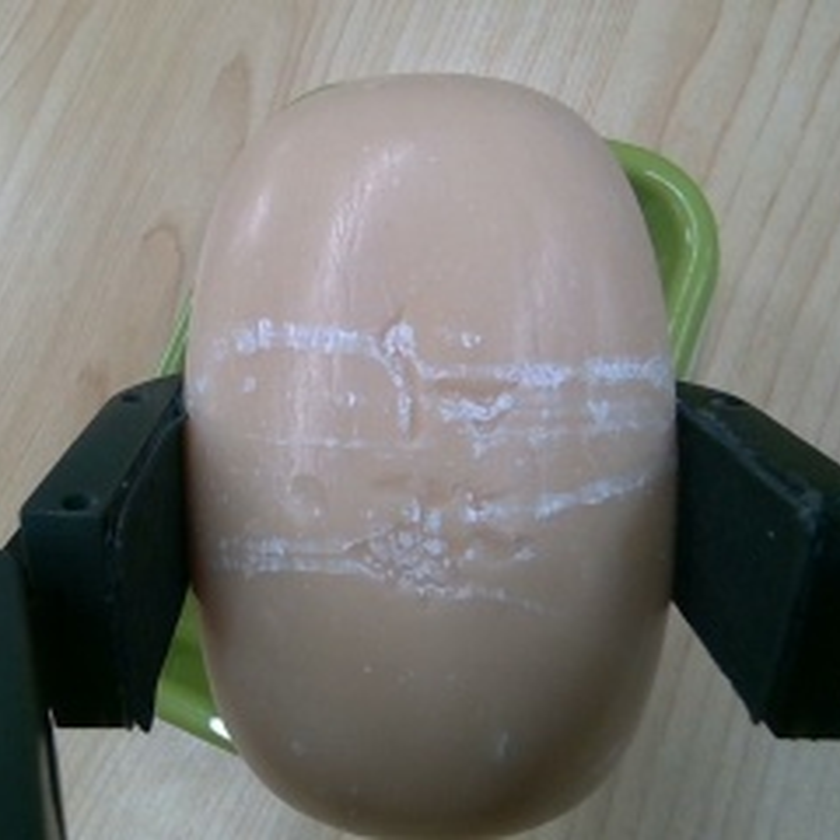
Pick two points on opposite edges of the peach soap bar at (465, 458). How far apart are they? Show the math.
Real size ≈ 5.4 cm
Edge pixels: (190, 458), (673, 458)
Size in pixels = 673 - 190 = 483 px
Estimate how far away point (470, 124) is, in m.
0.08
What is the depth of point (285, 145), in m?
0.09
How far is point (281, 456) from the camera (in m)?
0.08
